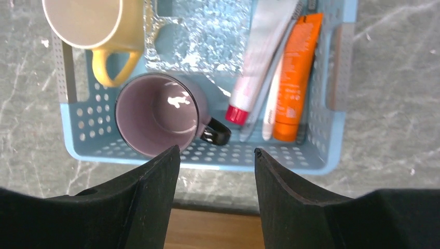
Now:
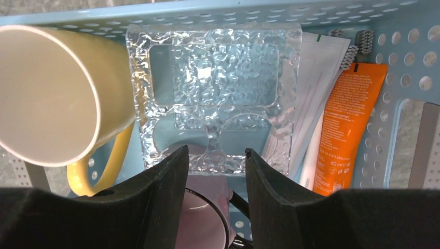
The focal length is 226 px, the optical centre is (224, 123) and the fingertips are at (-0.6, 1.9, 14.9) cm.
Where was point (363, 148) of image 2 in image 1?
[312, 82]
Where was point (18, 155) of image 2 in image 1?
[55, 31]
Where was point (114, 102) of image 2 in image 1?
[131, 14]
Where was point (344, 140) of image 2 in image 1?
[295, 71]
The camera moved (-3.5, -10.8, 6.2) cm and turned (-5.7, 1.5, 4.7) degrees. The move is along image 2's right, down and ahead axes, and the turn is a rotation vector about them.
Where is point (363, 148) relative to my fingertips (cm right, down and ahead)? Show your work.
Same point in image 1: (312, 82)
Lens distortion: small
Corrected for the turn = (312, 82) rotated by (5.7, -1.5, -4.7) degrees = (303, 52)
Parallax in y = 52 - 148 = -96 px
Pixels from centre = 52 - 123 = -71 px
Depth = (focal length * move down - pixels from centre * move ahead) / parallax = (226 * (-10.8) - (-71) * 6.2) / (-96) = (-2440.8 - (-440.2)) / (-96) = -2000.6 / (-96) = 20.8 cm
Right of the camera ≈ 13.0 cm
Down from the camera ≈ 2.3 cm
From the fingertips = (right, down, depth) - fingertips = (13.0, 2.3, 20.8) - (-0.6, 1.9, 14.9) = (13.6, 0.4, 5.9) cm
If I closed now, would that point be between the fingertips? no
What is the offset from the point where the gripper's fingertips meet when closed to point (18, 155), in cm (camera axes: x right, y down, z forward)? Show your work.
Same point in image 1: (55, 31)
Lens distortion: small
Corrected for the turn = (55, 31) rotated by (5.7, -1.5, -4.7) degrees = (29, 17)
Parallax in y = 17 - 155 = -138 px
Pixels from centre = 17 - 123 = -106 px
Depth = (focal length * move down - pixels from centre * move ahead) / parallax = (226 * (-10.8) - (-106) * 6.2) / (-138) = (-2440.8 - (-657.2)) / (-138) = -1783.6 / (-138) = 12.9 cm
Right of the camera = (x - centre x) * depth / focal length = (18 - 224) * 12.9 / 226 = -11.8 cm
Down from the camera = (y - centre y) * depth / focal length = (155 - 123) * 12.9 / 226 = 1.8 cm
From the fingertips = (right, down, depth) - fingertips = (-11.8, 1.8, 12.9) - (-0.6, 1.9, 14.9) = (-11.2, -0.1, -2.0) cm
If I closed now, would that point be between the fingertips? no
